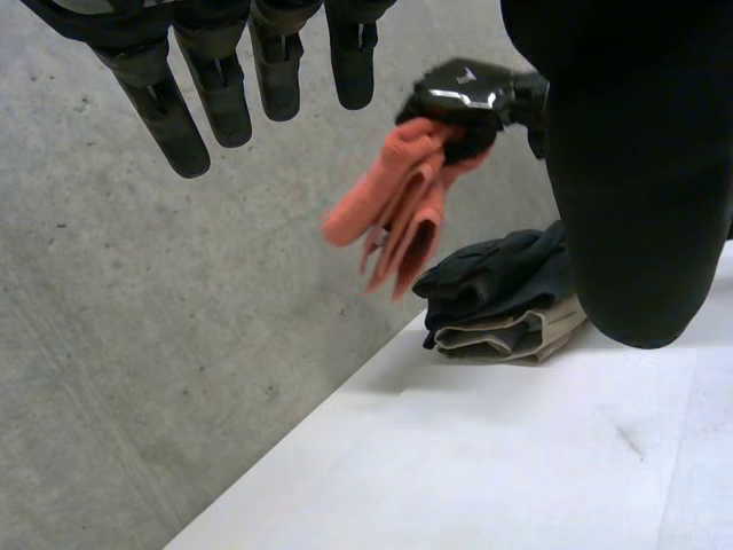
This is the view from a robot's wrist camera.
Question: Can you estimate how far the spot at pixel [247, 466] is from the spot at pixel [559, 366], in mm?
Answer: 470 mm

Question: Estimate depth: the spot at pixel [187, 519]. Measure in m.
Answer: 0.608 m

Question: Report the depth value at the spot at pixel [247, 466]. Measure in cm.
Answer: 67.7 cm

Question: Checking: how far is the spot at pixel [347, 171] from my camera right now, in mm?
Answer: 922 mm

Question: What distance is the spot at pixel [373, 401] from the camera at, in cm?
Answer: 68.1 cm

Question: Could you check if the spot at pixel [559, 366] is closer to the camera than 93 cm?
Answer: yes

